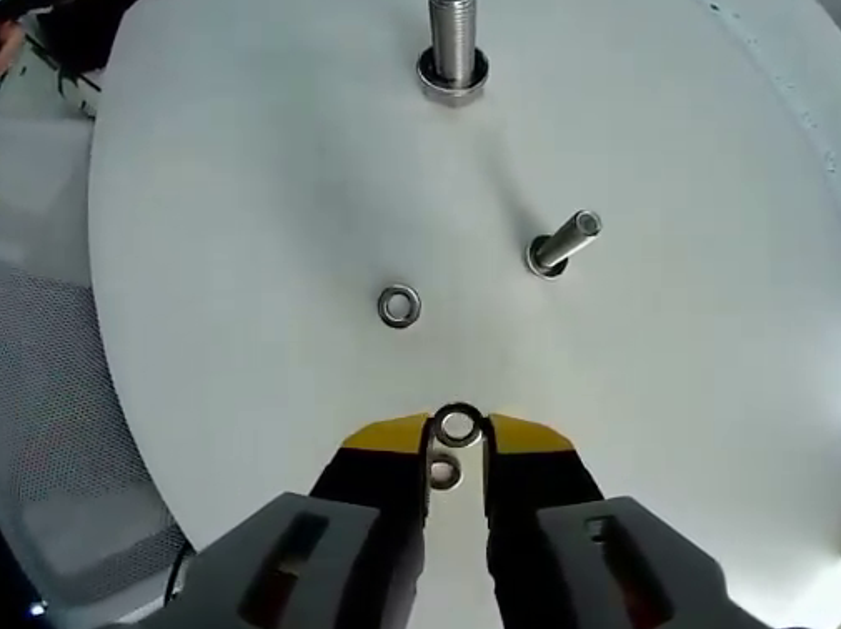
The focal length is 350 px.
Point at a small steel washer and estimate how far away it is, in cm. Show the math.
Pixel: (397, 290)
Opposite edges: (399, 285), (399, 328)
Apparent span = 328 - 285 = 43 px
True span ≈ 2.0 cm
Depth = focal length * true span / apparent span = 350 * 2.0 / 43 = 16.3 cm
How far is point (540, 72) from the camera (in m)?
0.178
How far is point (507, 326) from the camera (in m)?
0.157
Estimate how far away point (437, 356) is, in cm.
15.7
